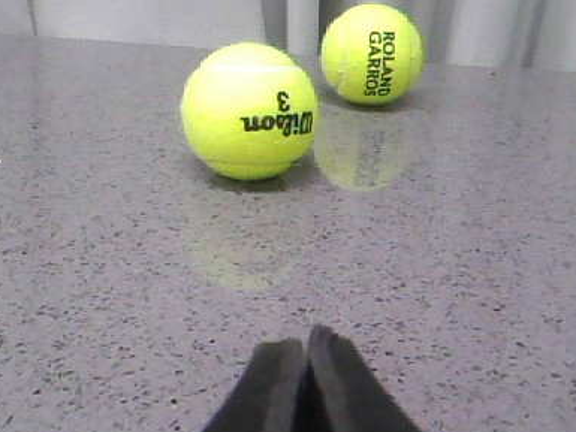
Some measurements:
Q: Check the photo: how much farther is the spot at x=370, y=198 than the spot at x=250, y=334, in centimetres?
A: 10.9 cm
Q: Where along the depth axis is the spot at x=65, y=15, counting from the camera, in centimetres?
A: 61.8 cm
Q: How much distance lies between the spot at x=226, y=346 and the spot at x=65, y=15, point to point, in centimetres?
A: 45.4 cm
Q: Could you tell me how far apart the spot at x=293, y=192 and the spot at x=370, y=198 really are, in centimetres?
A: 3.8 cm
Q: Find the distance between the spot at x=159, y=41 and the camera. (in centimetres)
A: 62.3 cm
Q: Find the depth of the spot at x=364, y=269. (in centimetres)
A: 30.0 cm
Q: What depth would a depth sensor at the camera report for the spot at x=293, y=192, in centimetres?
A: 36.7 cm
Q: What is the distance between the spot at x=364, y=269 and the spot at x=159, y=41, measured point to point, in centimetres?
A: 39.0 cm
